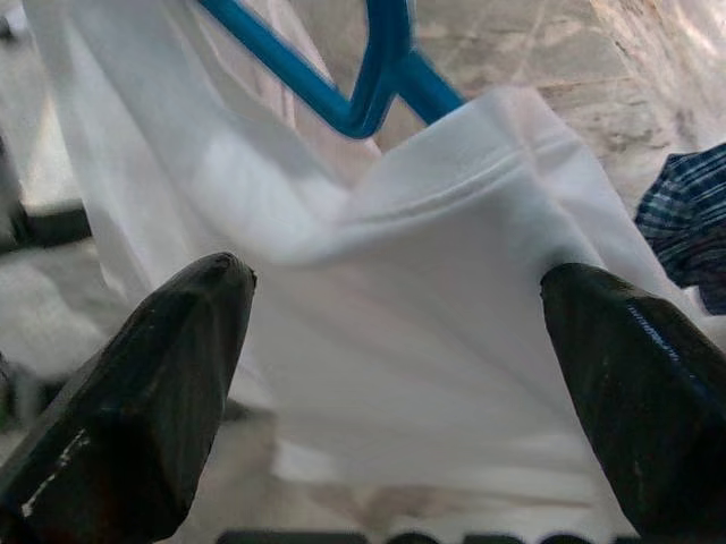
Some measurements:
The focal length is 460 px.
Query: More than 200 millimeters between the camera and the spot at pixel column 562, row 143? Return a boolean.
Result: false
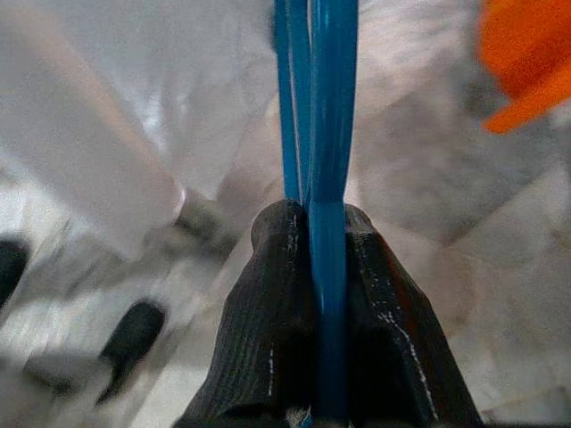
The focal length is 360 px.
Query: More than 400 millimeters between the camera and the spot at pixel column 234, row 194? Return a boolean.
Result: true
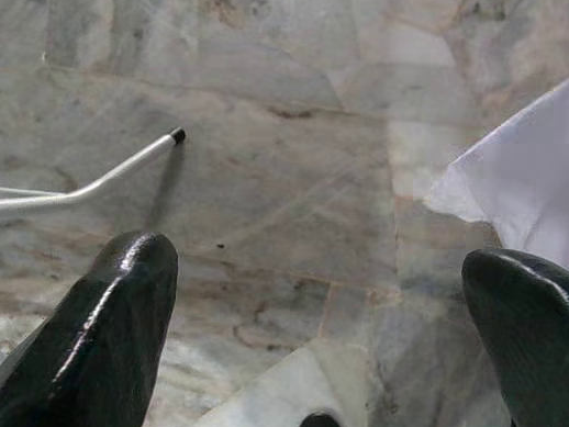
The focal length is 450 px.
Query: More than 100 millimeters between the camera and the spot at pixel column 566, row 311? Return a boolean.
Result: false
